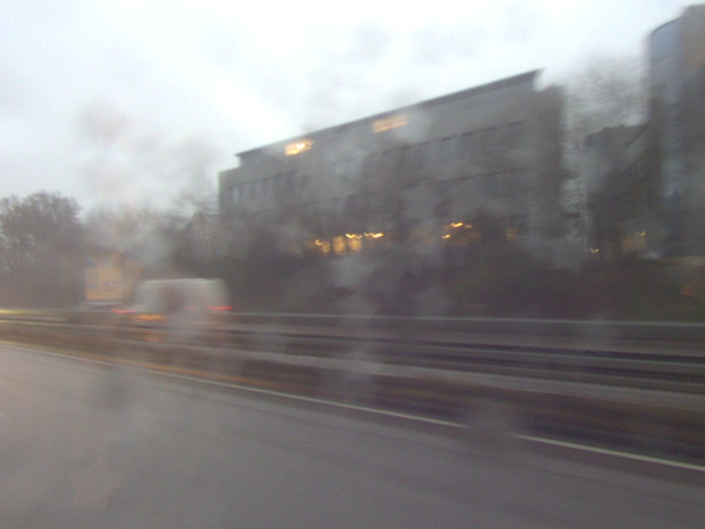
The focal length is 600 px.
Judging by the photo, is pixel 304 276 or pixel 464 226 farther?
pixel 304 276

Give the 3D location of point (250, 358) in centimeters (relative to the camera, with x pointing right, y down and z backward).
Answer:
(-232, 208, -1377)

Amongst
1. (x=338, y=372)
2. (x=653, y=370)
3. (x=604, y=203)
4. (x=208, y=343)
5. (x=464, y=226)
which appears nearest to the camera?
(x=653, y=370)

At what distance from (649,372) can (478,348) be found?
9.53 feet

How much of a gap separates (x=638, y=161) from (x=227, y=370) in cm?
2017

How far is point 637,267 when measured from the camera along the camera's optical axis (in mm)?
31012

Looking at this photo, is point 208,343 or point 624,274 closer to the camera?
point 208,343

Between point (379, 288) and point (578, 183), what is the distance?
16641 millimetres

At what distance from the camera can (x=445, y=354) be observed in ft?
27.9

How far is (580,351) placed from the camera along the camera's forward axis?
7.34m

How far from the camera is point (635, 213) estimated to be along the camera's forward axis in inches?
1121

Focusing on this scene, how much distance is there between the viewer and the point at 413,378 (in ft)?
33.5

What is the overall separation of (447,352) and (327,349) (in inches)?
103

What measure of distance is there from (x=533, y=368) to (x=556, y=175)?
19.9 metres

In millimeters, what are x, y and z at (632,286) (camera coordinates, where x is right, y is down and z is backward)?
(12273, 921, -25388)

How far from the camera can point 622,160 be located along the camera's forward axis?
78.3 ft

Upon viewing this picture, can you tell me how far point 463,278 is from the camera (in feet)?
107

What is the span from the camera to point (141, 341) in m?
15.6

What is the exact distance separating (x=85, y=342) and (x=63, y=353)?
323cm

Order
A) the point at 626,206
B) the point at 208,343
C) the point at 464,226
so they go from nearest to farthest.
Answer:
the point at 208,343 → the point at 626,206 → the point at 464,226

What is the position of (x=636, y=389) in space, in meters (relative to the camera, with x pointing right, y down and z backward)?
(3.22, 1.37, -6.51)

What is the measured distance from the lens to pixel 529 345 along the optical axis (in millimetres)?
8026

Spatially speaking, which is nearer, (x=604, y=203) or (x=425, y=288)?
(x=604, y=203)
